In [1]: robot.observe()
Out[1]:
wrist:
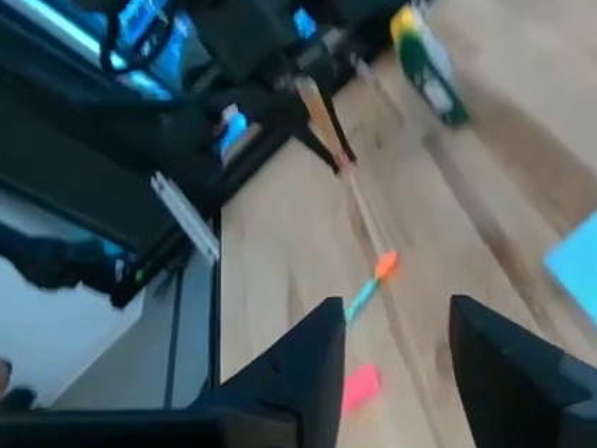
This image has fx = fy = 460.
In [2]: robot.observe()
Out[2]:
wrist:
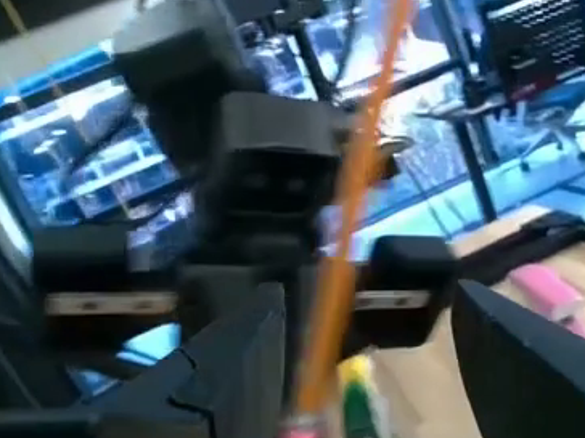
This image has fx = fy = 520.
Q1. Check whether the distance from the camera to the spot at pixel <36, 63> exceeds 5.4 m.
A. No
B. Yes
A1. A.

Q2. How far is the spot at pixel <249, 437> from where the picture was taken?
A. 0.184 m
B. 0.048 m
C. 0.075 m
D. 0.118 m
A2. C.

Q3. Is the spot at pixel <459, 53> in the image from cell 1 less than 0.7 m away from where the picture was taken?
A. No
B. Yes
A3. B.

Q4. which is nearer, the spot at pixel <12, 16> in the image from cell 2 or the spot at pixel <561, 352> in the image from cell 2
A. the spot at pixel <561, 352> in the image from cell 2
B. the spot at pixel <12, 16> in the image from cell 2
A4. A.

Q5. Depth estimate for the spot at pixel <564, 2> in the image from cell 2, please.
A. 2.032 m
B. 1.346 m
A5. A.

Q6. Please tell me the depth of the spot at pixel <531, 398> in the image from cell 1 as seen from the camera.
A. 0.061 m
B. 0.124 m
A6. A.

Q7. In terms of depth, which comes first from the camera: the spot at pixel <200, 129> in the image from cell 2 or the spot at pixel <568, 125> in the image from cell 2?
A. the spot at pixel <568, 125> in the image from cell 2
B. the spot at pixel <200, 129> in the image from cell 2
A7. B.

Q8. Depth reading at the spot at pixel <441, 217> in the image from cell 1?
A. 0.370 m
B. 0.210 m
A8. A.

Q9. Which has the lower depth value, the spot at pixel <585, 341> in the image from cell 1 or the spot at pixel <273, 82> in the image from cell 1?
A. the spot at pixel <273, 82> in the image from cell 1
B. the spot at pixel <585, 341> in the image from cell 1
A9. B.

